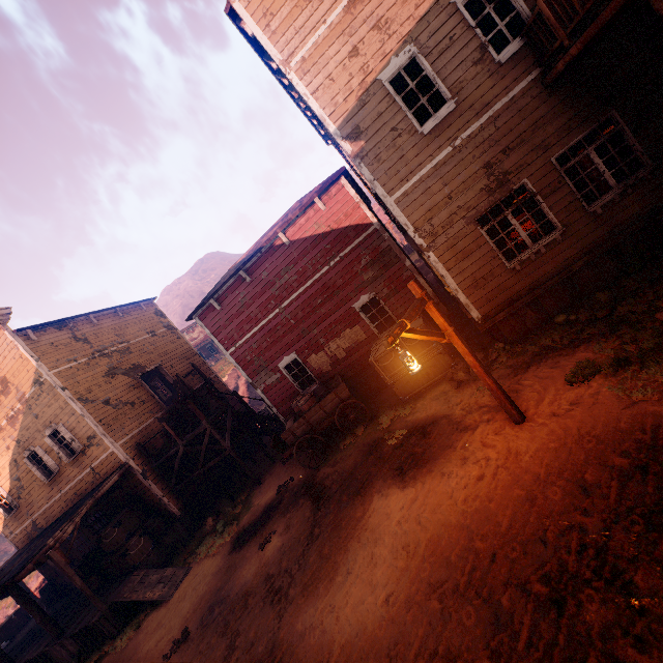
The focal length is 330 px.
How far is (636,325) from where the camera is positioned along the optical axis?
20.5 ft

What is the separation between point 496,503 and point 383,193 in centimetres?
706

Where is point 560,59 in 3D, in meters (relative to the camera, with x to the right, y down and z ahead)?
(4.35, -5.15, 6.28)

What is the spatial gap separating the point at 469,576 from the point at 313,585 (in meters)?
3.37

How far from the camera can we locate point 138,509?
13.8m

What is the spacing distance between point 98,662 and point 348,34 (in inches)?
735

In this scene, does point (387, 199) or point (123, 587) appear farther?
point (123, 587)

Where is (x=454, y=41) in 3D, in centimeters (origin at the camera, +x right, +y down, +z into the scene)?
(271, -638, 730)

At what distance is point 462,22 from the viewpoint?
7191mm

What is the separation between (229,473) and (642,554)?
16.9 metres

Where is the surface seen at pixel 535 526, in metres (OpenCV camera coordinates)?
(2.73, 2.62, 4.45)

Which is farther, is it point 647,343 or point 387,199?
point 387,199

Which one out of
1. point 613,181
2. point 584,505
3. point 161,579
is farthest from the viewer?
point 161,579

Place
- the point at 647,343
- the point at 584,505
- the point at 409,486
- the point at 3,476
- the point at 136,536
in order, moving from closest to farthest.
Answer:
the point at 584,505
the point at 647,343
the point at 409,486
the point at 136,536
the point at 3,476

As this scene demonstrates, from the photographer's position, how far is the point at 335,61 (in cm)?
785

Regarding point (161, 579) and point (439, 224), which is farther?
point (161, 579)

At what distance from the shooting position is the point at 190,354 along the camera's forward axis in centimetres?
2061

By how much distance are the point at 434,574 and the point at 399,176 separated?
8.13 m

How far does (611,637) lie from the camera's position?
3098 mm

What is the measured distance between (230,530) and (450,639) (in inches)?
377

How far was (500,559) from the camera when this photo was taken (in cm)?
439

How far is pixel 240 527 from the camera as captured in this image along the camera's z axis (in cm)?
1129

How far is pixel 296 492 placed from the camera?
10.6 meters
